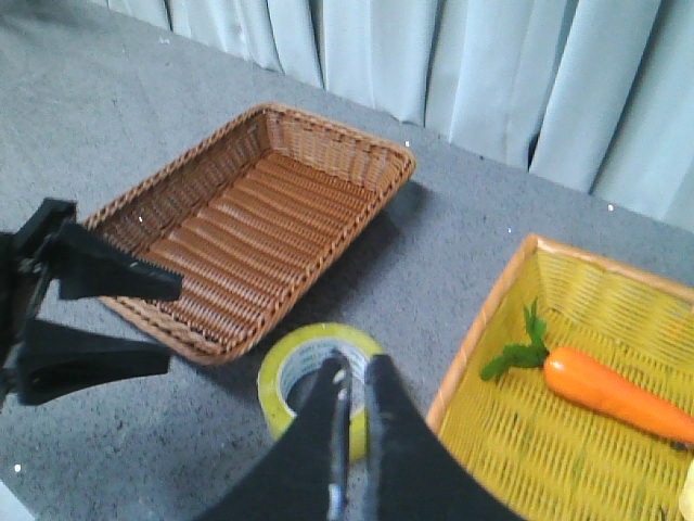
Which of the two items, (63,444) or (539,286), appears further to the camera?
(539,286)

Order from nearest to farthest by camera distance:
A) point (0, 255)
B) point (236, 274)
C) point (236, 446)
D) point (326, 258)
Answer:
point (0, 255), point (236, 446), point (326, 258), point (236, 274)

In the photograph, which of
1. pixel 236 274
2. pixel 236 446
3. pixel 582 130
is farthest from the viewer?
pixel 582 130

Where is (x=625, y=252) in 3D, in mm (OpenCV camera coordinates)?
(303, 4, 591)

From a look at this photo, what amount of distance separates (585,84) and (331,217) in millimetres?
309

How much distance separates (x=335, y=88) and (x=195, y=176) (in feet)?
0.982

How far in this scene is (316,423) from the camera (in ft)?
0.274

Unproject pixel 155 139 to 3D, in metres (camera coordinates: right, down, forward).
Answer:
(-0.275, -0.154, 0.751)

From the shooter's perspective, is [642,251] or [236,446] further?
[642,251]

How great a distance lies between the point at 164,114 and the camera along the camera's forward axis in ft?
2.607

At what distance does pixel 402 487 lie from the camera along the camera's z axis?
0.220 ft

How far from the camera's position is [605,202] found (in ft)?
2.131

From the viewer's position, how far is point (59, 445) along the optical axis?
44.7cm

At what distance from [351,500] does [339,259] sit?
1.640 feet

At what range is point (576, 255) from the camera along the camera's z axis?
1.637ft

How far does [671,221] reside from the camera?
0.621 metres

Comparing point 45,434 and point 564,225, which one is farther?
point 564,225

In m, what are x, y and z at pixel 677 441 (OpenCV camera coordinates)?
(0.258, 0.152, 0.424)

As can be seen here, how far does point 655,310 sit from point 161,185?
508 mm

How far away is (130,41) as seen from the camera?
957 millimetres

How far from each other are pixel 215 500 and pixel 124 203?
0.309 meters

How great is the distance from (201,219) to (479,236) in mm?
323

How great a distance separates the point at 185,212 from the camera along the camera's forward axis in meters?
0.615
